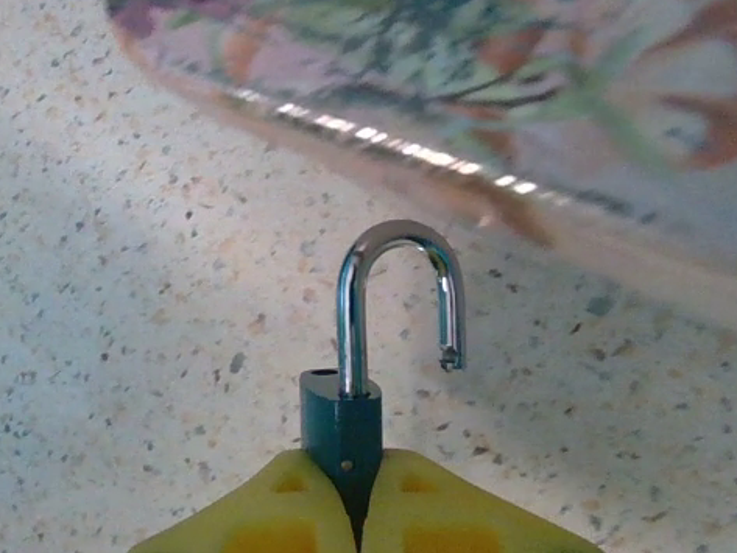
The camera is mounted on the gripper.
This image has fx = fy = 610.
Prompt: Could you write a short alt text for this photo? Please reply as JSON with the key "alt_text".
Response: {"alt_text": "Yellow gripper fingers holding an open padlock above a speckled surface, near a floral-patterned object"}

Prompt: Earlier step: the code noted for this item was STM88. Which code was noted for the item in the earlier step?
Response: The code noted was STM88.

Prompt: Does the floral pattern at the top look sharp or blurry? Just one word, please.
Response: Blurry

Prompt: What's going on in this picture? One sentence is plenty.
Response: A pair of yellow gripper fingers holds a dark padlock with its shiny shackle open over a speckled surface, with a floral-patterned object nearby.

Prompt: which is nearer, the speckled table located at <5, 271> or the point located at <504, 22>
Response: the point located at <504, 22>

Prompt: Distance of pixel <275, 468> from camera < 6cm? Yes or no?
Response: no

